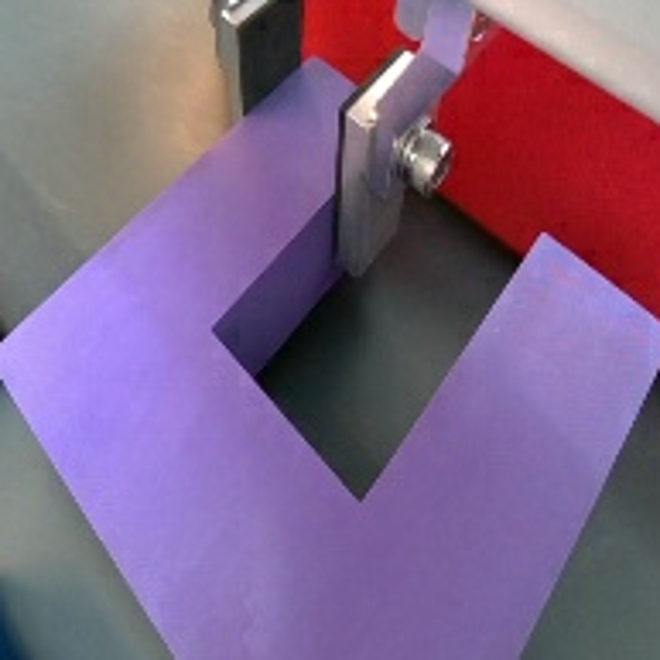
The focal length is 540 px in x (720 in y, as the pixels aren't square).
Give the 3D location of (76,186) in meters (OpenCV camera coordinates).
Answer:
(-0.086, -0.037, 0.173)

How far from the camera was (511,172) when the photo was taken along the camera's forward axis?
0.504ft

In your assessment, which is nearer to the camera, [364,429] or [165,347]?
[165,347]

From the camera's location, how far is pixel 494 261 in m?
0.170

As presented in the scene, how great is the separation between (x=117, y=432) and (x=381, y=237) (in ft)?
0.263

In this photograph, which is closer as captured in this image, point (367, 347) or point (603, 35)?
point (603, 35)

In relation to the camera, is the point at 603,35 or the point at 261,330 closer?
the point at 603,35

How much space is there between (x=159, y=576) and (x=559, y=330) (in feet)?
0.301

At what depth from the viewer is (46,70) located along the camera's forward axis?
0.197 m

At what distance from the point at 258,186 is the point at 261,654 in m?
0.083

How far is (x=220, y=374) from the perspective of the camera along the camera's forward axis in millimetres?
113

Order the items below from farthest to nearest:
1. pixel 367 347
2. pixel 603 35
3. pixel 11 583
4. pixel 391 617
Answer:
1. pixel 367 347
2. pixel 11 583
3. pixel 391 617
4. pixel 603 35

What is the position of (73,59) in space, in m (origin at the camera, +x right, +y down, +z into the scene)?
(-0.102, -0.081, 0.201)

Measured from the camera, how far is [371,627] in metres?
0.095

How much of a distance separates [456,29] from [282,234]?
0.051 metres

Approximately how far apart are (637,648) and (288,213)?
4.29 inches

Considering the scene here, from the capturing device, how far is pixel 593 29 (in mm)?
63

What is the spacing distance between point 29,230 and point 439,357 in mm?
132

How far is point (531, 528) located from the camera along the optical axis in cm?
10.4

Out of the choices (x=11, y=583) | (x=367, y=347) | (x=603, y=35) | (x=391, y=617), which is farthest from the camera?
(x=367, y=347)

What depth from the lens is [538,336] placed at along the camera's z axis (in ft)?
0.396

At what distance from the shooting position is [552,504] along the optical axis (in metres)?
0.106

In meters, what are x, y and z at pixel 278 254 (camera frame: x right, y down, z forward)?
(-0.012, -0.014, 0.127)
